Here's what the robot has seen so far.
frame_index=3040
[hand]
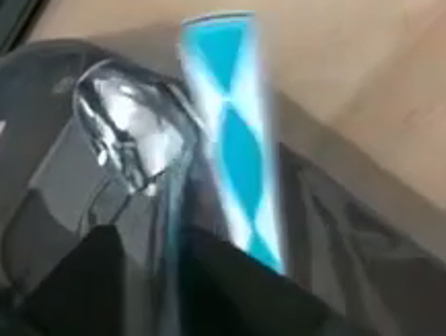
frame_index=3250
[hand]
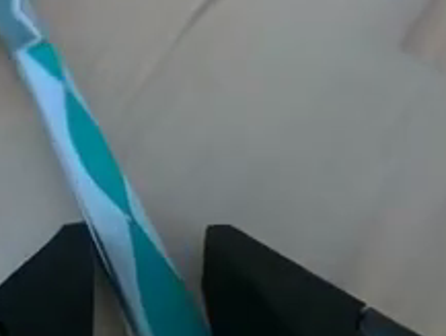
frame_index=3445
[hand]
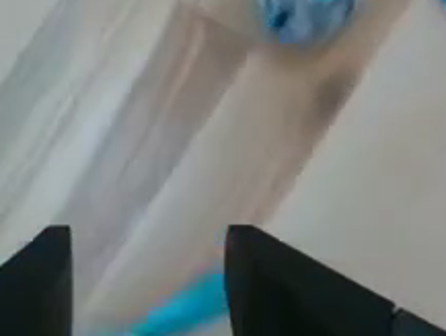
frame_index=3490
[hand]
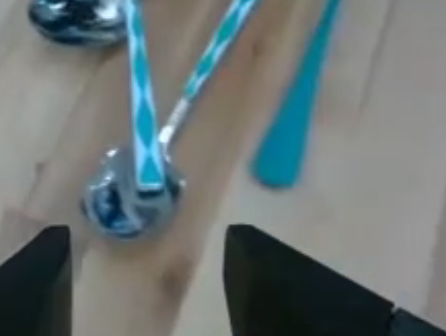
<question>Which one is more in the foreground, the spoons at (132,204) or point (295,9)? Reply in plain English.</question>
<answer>Between the spoons at (132,204) and point (295,9), the one more in the foreground is the spoons at (132,204).</answer>
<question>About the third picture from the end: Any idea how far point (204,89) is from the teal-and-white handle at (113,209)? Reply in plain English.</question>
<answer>The actual distance between point (204,89) and the teal-and-white handle at (113,209) is close to 25 millimetres.</answer>
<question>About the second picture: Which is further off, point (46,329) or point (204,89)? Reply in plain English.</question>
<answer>Of point (46,329) and point (204,89), the camera is farther from point (204,89).</answer>
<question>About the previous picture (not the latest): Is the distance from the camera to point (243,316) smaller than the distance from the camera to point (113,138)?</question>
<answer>Yes</answer>
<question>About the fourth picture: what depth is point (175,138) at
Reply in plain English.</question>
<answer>The distance from the camera to point (175,138) is 301 millimetres.</answer>
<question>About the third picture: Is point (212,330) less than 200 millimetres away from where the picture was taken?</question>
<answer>No</answer>
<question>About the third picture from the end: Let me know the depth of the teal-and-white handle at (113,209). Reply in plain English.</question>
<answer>By my estimate, the teal-and-white handle at (113,209) is 99 millimetres from the camera.</answer>
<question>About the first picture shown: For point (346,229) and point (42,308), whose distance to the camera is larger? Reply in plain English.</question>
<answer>Comparing point (42,308) and point (346,229), the more distant object is point (346,229).</answer>
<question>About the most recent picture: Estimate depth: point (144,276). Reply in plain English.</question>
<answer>The z-distance from the camera to point (144,276) is 272 millimetres.</answer>
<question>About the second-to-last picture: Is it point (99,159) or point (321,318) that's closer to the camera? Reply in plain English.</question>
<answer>In the comparison between point (99,159) and point (321,318), the closer to the camera is point (321,318).</answer>
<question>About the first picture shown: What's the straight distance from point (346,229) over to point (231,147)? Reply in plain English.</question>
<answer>The vector from point (346,229) to point (231,147) has a length of 85 millimetres.</answer>
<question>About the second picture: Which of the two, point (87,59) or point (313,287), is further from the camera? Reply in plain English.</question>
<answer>Of the two, point (87,59) and point (313,287), the farther is point (87,59).</answer>
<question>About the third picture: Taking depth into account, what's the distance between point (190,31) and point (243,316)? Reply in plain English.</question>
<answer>The 3D distance between point (190,31) and point (243,316) comes to 208 millimetres.</answer>
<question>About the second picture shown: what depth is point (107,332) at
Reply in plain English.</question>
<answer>Looking through the camera, point (107,332) is about 100 millimetres away.</answer>
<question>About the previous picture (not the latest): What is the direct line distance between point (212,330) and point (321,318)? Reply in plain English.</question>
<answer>Point (212,330) and point (321,318) sit about 198 millimetres from each other.</answer>
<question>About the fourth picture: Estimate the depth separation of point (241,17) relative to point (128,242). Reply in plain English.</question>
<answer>The depth offset of point (241,17) relative to point (128,242) is 54 millimetres.</answer>
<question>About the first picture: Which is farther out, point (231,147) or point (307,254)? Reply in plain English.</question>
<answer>Given point (231,147) and point (307,254), the farther one from the lens is point (307,254).</answer>
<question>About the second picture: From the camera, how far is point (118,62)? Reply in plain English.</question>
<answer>Point (118,62) lies at roughly 108 millimetres from the camera.</answer>
